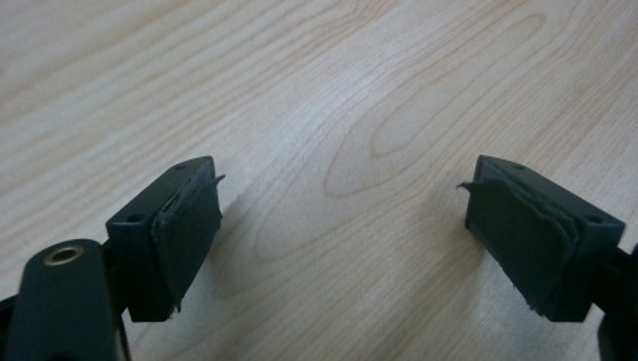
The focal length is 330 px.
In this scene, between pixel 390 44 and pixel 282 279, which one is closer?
pixel 282 279

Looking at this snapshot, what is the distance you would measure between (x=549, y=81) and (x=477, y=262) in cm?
8.4

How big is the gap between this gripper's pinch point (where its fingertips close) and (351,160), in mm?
15

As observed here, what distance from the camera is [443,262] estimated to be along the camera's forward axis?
11.3 centimetres

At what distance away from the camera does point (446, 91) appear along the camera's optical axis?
133 millimetres

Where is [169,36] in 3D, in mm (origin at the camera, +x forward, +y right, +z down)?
(142, -66, -63)

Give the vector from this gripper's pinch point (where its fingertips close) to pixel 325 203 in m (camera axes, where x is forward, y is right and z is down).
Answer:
(0.007, -0.007, 0.006)

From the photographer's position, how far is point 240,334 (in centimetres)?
10.5

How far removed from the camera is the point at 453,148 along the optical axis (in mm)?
125

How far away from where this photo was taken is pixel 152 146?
12.4 centimetres

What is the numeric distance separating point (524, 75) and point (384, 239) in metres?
0.09

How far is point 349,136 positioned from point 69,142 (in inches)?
4.22

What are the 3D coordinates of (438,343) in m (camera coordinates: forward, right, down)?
(0.106, 0.039, 0.053)

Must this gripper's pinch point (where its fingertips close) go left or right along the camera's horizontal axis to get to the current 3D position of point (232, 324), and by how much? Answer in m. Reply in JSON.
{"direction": "left", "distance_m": 0.038}

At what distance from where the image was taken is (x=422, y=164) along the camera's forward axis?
0.12m

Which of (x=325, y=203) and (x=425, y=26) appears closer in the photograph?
(x=325, y=203)

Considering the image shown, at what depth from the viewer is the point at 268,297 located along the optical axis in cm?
10.8

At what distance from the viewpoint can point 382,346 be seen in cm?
10.5

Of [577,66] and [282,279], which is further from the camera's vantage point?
[577,66]

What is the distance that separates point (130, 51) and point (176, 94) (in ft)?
0.10

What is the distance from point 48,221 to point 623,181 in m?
0.21

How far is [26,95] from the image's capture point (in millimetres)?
131

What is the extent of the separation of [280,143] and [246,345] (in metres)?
0.07

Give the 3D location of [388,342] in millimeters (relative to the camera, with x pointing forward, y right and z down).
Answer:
(106, 23, 53)

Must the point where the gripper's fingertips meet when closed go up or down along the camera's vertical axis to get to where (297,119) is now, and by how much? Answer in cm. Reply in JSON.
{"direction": "up", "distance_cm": 2.6}
